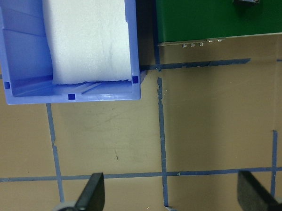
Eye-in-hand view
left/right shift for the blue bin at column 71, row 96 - 132 mm left
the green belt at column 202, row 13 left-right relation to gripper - right
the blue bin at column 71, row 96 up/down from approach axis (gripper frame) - 42 mm up
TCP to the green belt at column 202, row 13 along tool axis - 215 mm
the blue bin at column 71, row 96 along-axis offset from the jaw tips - 164 mm
